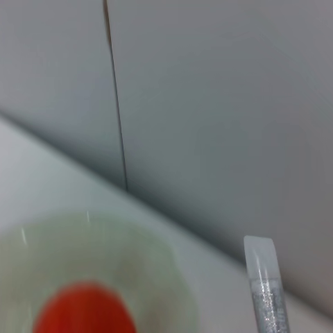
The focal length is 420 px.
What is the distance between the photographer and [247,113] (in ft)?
1.211

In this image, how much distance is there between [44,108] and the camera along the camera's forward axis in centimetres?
58.3

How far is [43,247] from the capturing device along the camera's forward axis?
16.46 inches

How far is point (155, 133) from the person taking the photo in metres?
0.465

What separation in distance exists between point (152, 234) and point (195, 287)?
85 mm

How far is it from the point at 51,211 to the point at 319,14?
38.0cm

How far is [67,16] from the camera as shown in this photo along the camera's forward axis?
0.455 meters

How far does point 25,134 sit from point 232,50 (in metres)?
0.414

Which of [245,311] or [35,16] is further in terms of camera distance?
[35,16]

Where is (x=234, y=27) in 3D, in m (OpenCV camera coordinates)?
(0.054, -0.110, 0.334)

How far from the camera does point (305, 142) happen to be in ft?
1.134

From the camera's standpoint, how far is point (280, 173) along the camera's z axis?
0.378 metres

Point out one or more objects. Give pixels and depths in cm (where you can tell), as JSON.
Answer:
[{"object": "glue", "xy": [263, 291]}, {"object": "plate", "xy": [159, 269], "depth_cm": 39.4}]

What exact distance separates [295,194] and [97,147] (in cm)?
27.6

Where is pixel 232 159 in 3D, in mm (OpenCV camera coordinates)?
(65, -6, 409)

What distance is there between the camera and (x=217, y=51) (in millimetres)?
356

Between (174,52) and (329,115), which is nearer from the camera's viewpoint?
(329,115)

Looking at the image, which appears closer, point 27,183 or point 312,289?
point 312,289
